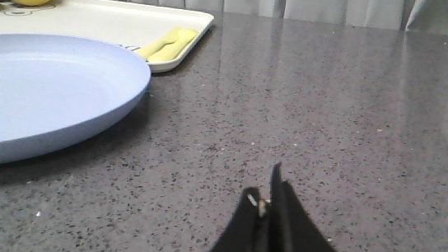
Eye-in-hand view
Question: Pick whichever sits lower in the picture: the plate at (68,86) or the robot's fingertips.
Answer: the robot's fingertips

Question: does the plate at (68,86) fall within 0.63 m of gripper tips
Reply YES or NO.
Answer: YES

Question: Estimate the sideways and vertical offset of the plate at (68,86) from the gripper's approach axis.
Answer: left 0.181 m, down 0.044 m

